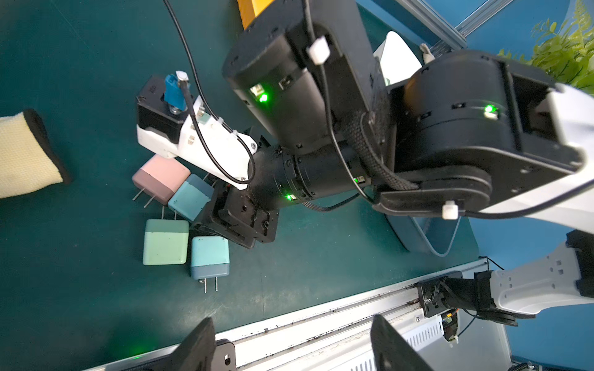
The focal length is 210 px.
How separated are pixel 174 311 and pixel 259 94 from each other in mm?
240

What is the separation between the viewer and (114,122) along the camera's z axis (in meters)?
0.238

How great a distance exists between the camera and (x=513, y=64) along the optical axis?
11.1cm

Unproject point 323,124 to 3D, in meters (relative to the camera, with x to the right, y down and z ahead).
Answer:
(0.018, -0.040, 0.125)

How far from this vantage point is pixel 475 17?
696 millimetres

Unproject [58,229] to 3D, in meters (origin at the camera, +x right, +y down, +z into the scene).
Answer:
(-0.228, 0.030, 0.200)

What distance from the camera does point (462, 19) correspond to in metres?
0.712

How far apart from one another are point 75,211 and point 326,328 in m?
0.342

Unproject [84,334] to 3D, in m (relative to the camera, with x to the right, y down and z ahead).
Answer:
(-0.198, 0.123, 0.195)

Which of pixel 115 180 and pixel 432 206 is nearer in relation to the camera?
pixel 432 206

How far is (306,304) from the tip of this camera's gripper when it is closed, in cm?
24.4

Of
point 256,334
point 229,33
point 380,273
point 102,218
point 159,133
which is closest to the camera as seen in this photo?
point 159,133

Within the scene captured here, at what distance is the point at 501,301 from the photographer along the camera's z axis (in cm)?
37.6

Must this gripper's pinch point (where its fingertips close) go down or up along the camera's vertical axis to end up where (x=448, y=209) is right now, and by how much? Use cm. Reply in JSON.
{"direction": "up", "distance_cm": 4.4}

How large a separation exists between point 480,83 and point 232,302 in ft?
0.975

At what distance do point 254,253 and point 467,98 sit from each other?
263 mm

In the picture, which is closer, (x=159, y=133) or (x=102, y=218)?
(x=159, y=133)

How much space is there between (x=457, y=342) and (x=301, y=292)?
1.500ft

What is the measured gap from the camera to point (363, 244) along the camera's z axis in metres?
0.396

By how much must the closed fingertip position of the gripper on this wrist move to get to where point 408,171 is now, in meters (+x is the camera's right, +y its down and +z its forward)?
(0.067, -0.063, 0.026)

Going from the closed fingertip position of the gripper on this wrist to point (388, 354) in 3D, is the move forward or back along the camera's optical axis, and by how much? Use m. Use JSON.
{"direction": "back", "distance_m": 0.021}

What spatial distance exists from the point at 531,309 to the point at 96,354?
0.603 metres

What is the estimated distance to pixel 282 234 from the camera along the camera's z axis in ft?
1.040

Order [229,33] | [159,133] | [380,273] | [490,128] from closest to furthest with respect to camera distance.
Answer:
[490,128] → [159,133] → [229,33] → [380,273]

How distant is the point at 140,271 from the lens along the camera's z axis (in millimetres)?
224

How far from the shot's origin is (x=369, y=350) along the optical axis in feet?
1.155

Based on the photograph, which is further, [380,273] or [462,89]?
[380,273]
